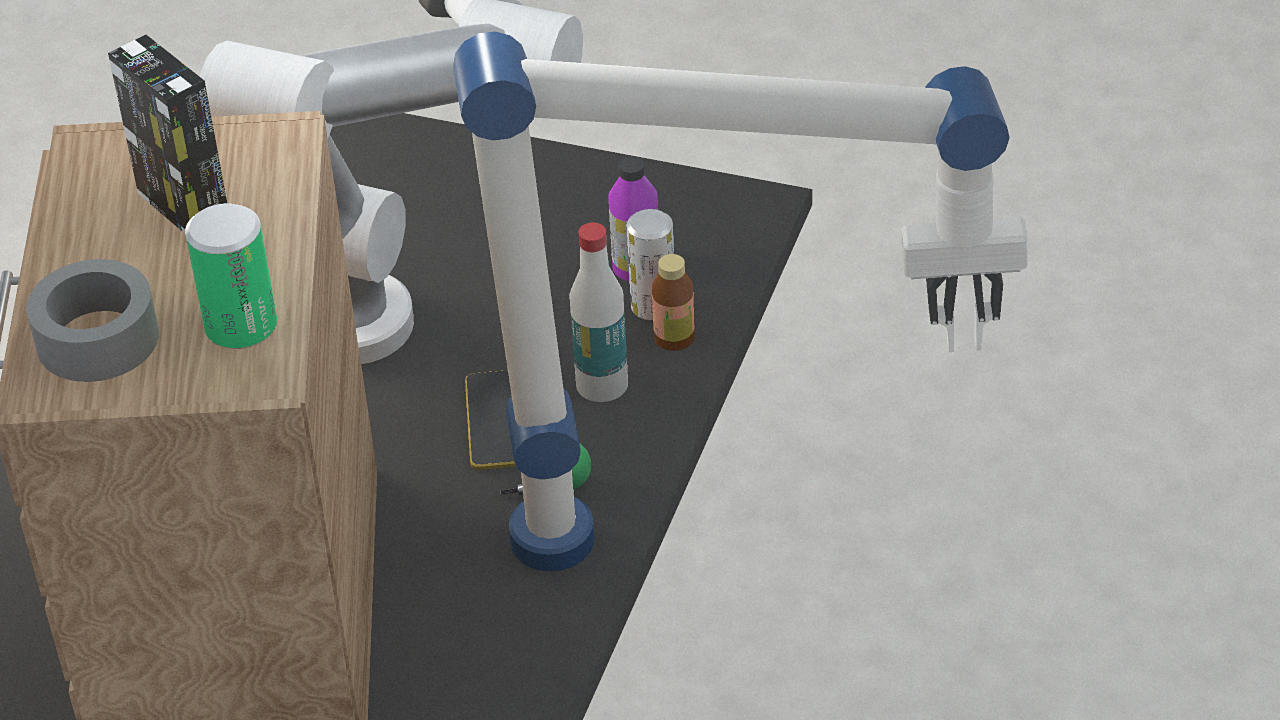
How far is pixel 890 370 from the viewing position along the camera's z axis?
13.906ft

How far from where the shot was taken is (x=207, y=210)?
7.877 ft

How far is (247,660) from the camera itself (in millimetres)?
2620

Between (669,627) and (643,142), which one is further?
(643,142)

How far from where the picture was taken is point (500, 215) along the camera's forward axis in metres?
2.599

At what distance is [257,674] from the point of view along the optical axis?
2635 mm

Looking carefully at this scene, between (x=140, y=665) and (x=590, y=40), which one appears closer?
(x=140, y=665)

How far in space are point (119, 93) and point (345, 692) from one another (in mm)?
619

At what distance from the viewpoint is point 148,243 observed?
8.396 ft

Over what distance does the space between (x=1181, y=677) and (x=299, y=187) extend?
169.6 cm

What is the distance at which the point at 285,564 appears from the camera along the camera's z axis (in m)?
2.529

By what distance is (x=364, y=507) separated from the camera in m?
2.875

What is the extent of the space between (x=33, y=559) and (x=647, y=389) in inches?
32.79

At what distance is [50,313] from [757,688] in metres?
1.589

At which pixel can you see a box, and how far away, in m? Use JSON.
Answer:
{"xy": [167, 130], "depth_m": 2.474}

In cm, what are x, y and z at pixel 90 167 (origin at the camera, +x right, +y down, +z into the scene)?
(-53.3, -18.7, 264.4)

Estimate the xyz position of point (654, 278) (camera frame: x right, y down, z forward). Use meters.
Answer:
(0.017, -0.094, 3.154)

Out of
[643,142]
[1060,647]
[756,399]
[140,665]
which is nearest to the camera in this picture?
[140,665]
